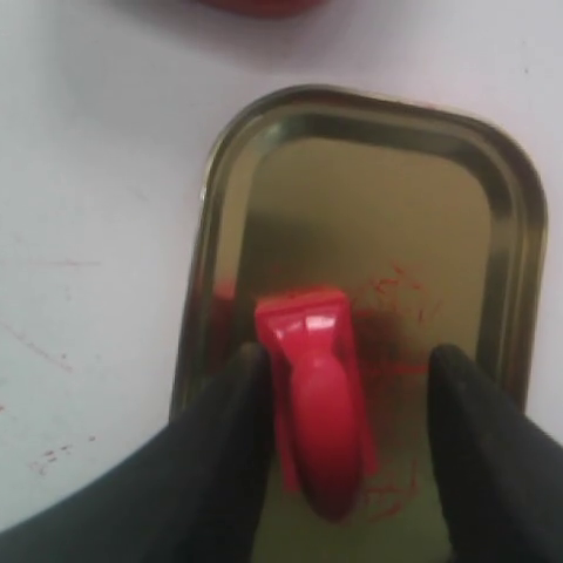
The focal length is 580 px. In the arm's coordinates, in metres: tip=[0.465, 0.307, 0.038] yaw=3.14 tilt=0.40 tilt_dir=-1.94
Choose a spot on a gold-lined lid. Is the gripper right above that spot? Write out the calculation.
Gold-lined lid: at (377, 128)
Going straight down, the gripper lands at: (353, 417)
Offset right in the picture ≈ 0.008 m
Offset up in the picture ≈ 0.066 m
Picture right, in the arm's axes = (cos(yaw), sin(yaw)) = (cos(3.14), sin(3.14)) = (-1.000, 0.002)
Picture up, in the arm's axes = (-sin(yaw), cos(yaw)) = (-0.002, -1.000)
Move = offset right * picture right + offset up * picture up = 0.008 * (-1.000, 0.002) + 0.066 * (-0.002, -1.000) = (-0.008, -0.066) m
New position = tip + move = (0.465, 0.307) + (-0.008, -0.066) = (0.457, 0.241) m
Length of the move = sqrt((-0.008)^2 + (-0.066)^2) = 0.066 m
Lined up (within 0.02 m)? 0.066 >= 0.02, so no
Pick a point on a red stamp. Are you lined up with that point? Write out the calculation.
Red stamp: at (314, 412)
Going straight down, the gripper lands at: (353, 417)
Offset right in the picture ≈ -0.010 m
Offset up in the picture ≈ 0.006 m
Picture right, in the arm's axes = (cos(yaw), sin(yaw)) = (cos(3.14), sin(3.14)) = (-1.000, 0.002)
Picture up, in the arm's axes = (-sin(yaw), cos(yaw)) = (-0.002, -1.000)
Move = offset right * picture right + offset up * picture up = -0.010 * (-1.000, 0.002) + 0.006 * (-0.002, -1.000) = (0.010, -0.006) m
New position = tip + move = (0.465, 0.307) + (0.010, -0.006) = (0.475, 0.301) m
Length of the move = sqrt(0.010^2 + (-0.006)^2) = 0.012 m
Lined up (within 0.02 m)? 0.012 < 0.02, so yes
